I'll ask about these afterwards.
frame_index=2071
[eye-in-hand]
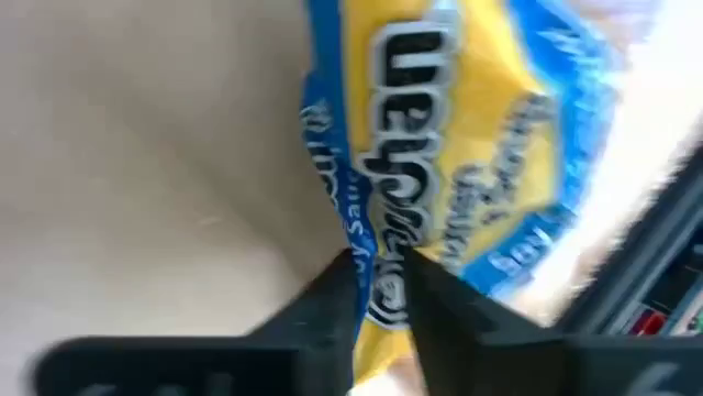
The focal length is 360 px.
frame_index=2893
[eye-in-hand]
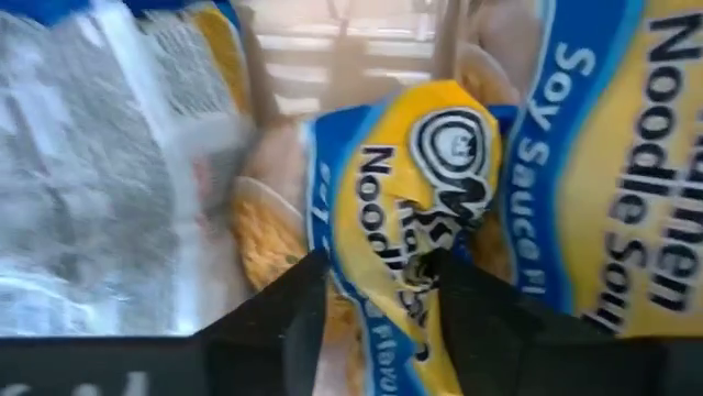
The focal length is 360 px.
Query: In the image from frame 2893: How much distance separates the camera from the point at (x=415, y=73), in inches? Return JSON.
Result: {"answer_in": 5.6}
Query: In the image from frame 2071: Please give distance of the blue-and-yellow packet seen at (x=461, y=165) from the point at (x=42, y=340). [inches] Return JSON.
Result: {"answer_in": 4.4}
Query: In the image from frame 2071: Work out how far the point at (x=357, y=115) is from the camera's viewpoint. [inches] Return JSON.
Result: {"answer_in": 3.2}
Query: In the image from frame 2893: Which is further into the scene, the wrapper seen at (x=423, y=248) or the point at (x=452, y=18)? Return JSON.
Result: {"answer": "point at (x=452, y=18)"}
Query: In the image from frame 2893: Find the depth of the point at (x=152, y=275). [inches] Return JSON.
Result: {"answer_in": 4.0}
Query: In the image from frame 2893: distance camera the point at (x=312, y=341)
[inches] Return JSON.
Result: {"answer_in": 3.5}
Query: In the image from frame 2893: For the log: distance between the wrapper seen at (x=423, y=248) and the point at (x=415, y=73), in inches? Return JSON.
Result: {"answer_in": 3.2}
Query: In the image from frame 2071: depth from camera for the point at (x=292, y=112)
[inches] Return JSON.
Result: {"answer_in": 3.9}
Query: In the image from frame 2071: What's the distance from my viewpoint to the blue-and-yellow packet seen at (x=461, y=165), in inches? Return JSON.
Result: {"answer_in": 3.6}
